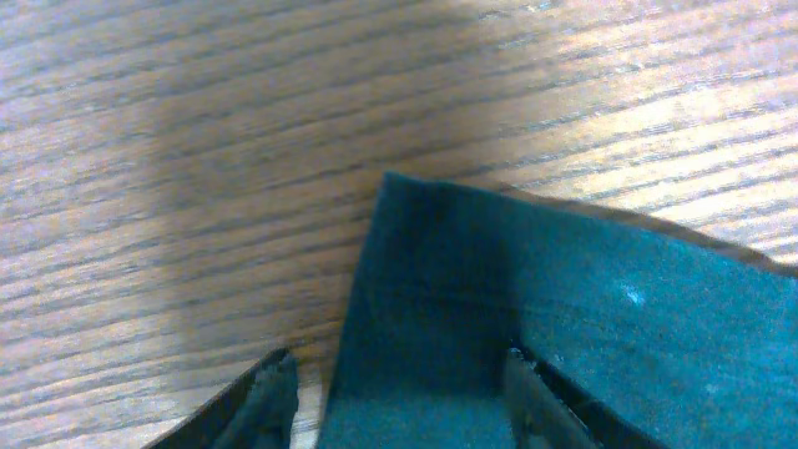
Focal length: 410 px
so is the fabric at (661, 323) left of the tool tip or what no
